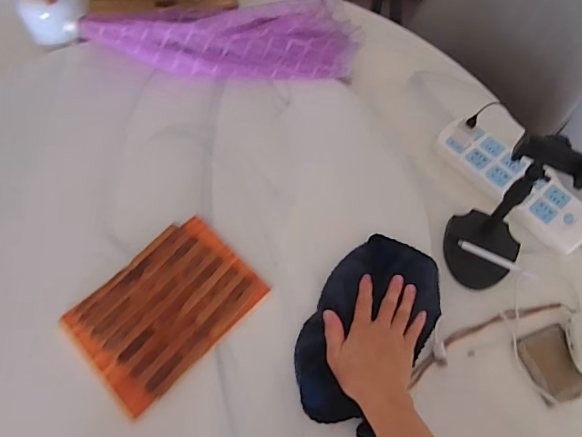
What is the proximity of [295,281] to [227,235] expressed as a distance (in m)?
0.112

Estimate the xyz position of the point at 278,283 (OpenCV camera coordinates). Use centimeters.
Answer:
(-1.4, 8.1, 56.6)

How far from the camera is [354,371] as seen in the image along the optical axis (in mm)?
481

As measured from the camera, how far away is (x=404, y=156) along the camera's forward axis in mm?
670

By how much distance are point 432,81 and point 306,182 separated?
36.8 centimetres

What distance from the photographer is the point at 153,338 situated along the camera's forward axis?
0.523 meters

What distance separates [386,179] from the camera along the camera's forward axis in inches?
25.42

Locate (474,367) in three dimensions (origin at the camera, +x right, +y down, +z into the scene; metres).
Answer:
(0.233, 0.187, 0.542)

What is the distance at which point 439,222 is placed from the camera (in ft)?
2.076

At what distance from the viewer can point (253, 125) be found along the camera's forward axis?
0.693 meters

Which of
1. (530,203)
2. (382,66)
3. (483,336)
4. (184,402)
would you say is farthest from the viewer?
(382,66)

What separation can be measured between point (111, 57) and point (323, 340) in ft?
1.926

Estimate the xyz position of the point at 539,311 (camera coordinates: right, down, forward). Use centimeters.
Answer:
(35.2, 13.0, 59.0)

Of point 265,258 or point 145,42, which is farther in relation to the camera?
point 145,42

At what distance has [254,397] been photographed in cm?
50.8

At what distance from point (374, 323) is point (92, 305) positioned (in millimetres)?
337

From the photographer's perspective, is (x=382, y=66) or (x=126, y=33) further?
(x=382, y=66)

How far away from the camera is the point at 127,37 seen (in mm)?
716

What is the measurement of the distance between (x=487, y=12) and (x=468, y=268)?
25.10 inches

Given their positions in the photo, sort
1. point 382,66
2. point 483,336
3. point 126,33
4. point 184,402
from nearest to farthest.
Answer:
point 184,402 → point 483,336 → point 126,33 → point 382,66

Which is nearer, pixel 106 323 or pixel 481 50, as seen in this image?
pixel 106 323

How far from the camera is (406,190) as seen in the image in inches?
25.06

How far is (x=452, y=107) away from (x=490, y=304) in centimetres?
36.4
